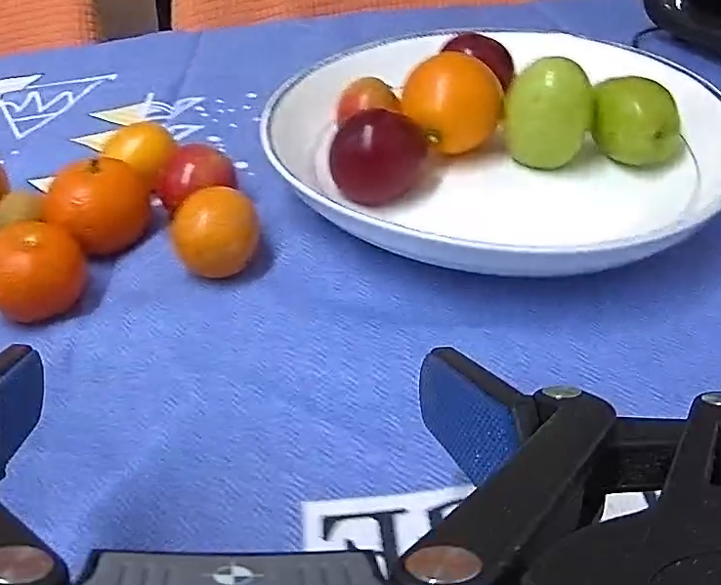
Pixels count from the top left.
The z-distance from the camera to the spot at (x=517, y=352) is 8.8 inches.
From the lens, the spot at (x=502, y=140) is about 12.5 inches away.
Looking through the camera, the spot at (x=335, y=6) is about 24.3 inches away.
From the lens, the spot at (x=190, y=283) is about 10.1 inches away.
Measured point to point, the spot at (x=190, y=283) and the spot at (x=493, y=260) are 4.3 inches apart.
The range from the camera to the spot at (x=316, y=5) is 24.2 inches.
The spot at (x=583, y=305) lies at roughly 9.4 inches from the camera.
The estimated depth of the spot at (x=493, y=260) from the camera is 8.6 inches.
